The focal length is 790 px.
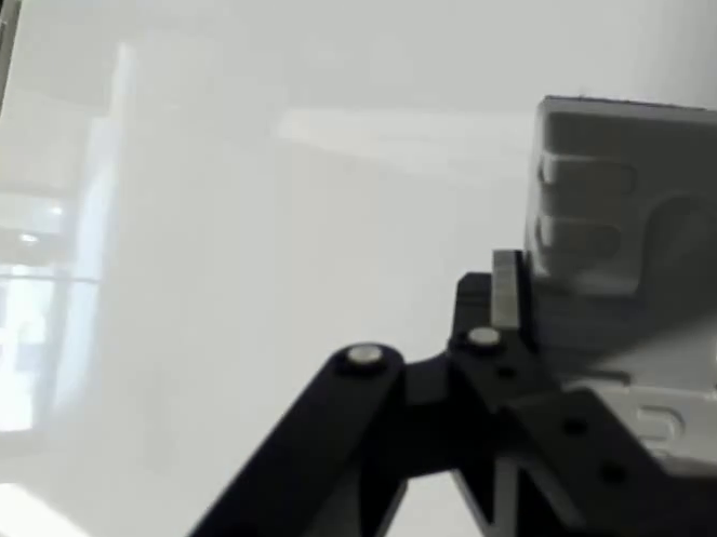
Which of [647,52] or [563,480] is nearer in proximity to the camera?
[563,480]

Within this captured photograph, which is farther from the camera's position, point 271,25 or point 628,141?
point 271,25

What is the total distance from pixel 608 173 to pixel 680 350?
0.037m

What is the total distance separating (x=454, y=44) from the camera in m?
0.310

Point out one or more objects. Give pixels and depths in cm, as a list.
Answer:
- grey eraser (689,246): 14.3 cm

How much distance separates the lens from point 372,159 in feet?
1.114

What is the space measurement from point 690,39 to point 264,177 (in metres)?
0.213

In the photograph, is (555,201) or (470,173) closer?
(555,201)

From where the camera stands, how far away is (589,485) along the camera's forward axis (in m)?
0.087

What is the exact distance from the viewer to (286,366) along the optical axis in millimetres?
371

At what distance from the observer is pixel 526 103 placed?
0.941 feet

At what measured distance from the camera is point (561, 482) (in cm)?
8.8

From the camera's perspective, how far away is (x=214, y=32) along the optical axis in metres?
0.423

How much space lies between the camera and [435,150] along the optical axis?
0.317 m

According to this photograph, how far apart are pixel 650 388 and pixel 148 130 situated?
1.227ft

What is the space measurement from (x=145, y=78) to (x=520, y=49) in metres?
0.254

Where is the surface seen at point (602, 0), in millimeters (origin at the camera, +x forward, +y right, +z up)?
(263, 84, 93)

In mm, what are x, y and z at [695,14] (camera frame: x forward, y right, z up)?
(240, 108, 82)
